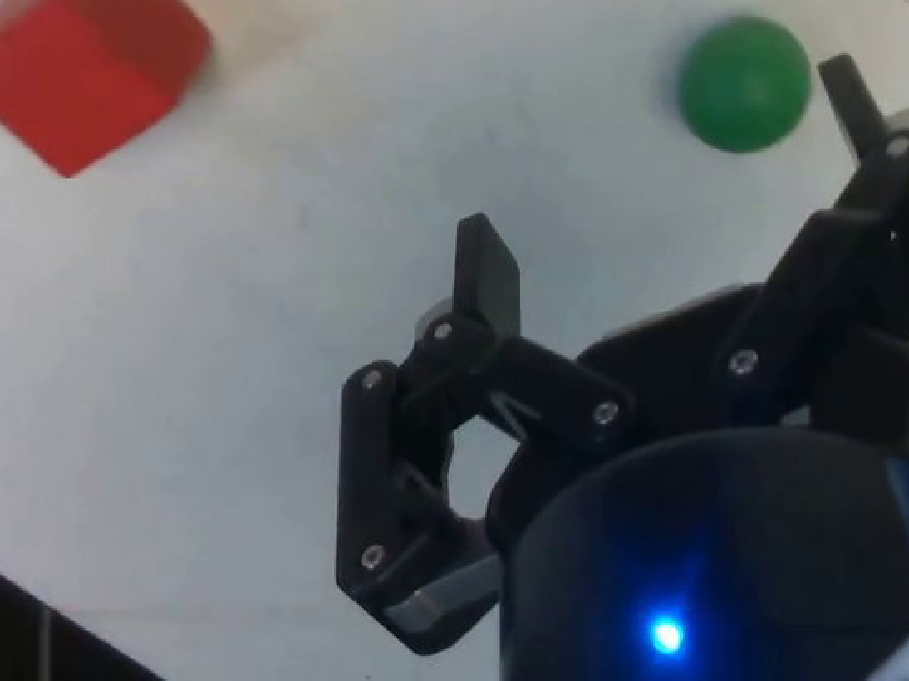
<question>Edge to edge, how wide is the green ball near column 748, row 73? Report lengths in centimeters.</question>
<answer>4.1cm</answer>
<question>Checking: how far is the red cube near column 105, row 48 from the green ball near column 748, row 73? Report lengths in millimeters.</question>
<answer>191mm</answer>
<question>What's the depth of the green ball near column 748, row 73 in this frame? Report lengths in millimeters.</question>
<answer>313mm</answer>
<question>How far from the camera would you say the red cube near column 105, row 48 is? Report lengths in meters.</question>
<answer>0.296m</answer>
